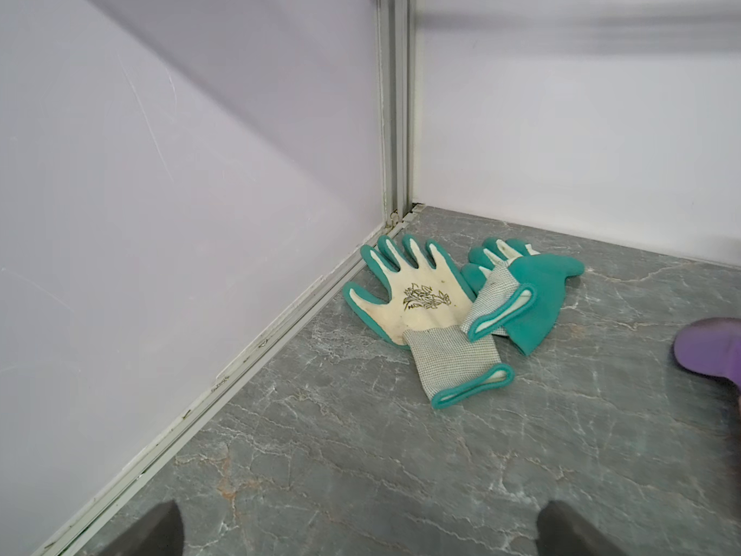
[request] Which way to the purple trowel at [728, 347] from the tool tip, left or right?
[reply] right
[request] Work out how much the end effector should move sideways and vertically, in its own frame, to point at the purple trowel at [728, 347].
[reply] Right 0.271 metres, down 0.048 metres
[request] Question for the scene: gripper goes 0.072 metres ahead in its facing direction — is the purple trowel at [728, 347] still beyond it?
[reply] Yes
